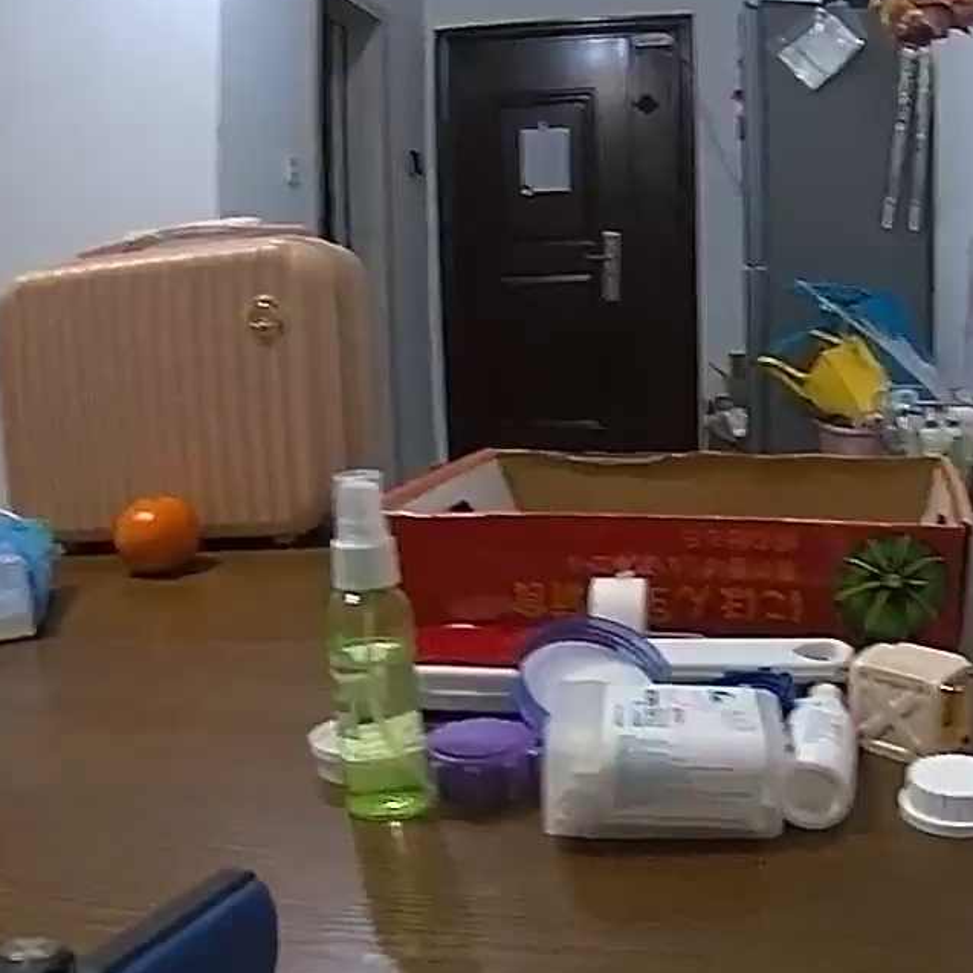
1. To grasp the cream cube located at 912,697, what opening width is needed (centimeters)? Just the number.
5
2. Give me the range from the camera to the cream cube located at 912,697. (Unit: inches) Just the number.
18
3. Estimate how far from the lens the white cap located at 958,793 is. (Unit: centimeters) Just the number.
40
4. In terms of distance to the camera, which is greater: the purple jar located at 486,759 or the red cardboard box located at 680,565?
red cardboard box
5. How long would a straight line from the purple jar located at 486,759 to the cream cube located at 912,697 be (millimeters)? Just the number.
171
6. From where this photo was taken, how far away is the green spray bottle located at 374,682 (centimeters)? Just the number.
40
